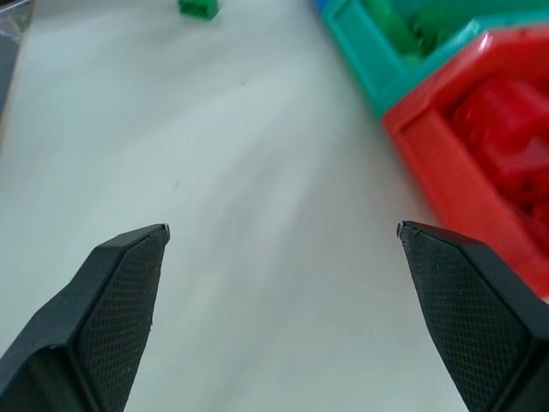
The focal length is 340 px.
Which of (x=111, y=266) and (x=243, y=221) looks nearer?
(x=111, y=266)

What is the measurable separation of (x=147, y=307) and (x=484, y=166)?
0.571 ft

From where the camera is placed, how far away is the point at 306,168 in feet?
0.716

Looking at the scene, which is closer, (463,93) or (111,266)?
(111,266)

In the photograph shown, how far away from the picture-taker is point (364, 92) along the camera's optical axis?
0.757 ft

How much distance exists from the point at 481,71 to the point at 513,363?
0.166 metres

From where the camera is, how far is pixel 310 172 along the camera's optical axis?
216 millimetres

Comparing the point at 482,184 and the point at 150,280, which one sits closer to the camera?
the point at 150,280

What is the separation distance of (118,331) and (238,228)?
128 mm

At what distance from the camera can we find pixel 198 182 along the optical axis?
213 mm

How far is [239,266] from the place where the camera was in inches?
7.12

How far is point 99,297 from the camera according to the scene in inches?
2.43

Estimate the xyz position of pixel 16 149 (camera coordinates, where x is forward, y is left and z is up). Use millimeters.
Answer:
(226, 170, 37)

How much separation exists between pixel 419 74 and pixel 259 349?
17.0cm

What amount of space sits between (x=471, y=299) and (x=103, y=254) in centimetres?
7.7

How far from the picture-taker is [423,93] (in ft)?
0.605

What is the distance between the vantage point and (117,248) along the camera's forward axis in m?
0.074

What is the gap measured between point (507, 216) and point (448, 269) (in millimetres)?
101

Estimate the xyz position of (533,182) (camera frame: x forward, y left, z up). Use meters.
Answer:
(0.168, -0.133, 0.011)

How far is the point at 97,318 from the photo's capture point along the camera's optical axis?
6.0 cm

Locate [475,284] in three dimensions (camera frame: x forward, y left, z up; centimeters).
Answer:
(6.7, -4.2, -1.6)
